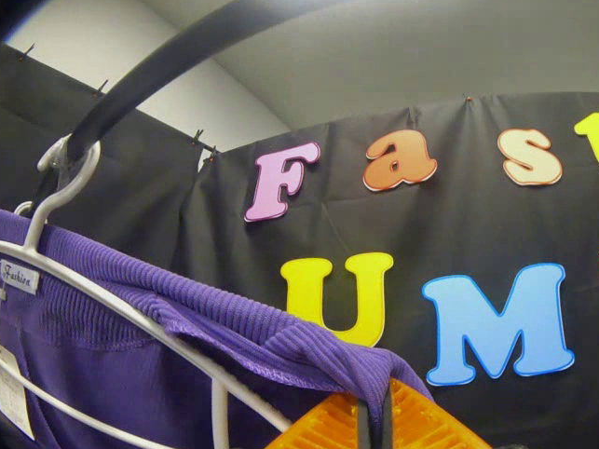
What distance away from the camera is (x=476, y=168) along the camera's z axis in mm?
657

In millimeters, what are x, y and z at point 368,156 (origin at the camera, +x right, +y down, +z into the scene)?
(198, -234, 857)

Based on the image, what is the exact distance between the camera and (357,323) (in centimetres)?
62.2

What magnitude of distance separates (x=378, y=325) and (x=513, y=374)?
313 millimetres

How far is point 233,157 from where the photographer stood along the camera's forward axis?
1218mm

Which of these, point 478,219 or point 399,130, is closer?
point 478,219

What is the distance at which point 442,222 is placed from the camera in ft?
2.072

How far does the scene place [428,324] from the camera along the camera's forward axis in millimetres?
536

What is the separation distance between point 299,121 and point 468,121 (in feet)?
7.196

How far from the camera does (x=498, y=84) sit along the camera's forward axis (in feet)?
5.745

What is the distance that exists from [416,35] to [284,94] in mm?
1234

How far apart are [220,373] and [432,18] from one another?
224.6 centimetres

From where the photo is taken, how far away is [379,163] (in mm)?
821

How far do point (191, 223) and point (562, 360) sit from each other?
3.985ft

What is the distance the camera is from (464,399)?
16.58 inches

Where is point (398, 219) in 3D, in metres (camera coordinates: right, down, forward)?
(0.239, -0.015, 0.700)

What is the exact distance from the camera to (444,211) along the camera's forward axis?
64.1 cm

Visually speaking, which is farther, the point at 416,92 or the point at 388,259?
the point at 416,92

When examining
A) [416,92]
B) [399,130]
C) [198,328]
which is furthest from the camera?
[416,92]

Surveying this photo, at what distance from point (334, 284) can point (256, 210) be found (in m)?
0.414

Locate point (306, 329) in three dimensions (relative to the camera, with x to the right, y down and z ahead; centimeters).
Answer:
(0.2, 5.2, 12.6)

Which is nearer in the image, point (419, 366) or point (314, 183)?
point (419, 366)

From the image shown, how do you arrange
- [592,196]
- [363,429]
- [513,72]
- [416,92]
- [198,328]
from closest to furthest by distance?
[363,429]
[198,328]
[592,196]
[513,72]
[416,92]
